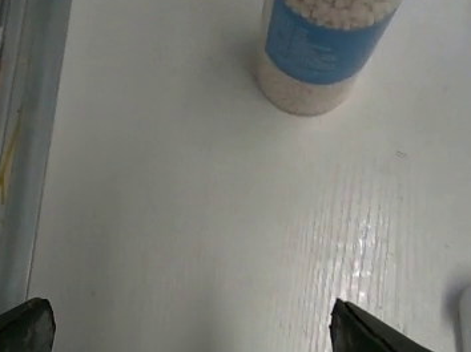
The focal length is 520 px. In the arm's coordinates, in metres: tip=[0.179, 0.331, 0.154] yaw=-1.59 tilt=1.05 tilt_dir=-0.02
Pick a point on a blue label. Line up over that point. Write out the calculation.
Blue label: at (317, 55)
Going straight down, the gripper lands at: (199, 326)
Error right in the image ≈ 0.053 m
Error up in the image ≈ 0.120 m
Image right, in the arm's axes = (cos(yaw), sin(yaw)) = (cos(-1.59), sin(-1.59)) = (-0.019, -1.000)
Image up, in the arm's axes = (-sin(yaw), cos(yaw)) = (1.000, -0.019)
Move = error right * image right + error up * image up = 0.053 * (-0.019, -1.000) + 0.120 * (1.000, -0.019) = (0.119, -0.055) m
Goal = tip + move = (0.179, 0.331) + (0.119, -0.055) = (0.298, 0.276) m
Distance to move = sqrt(0.119^2 + (-0.055)^2) = 0.131 m
Already lined up (within 0.02 m)? 0.131 >= 0.02, so no
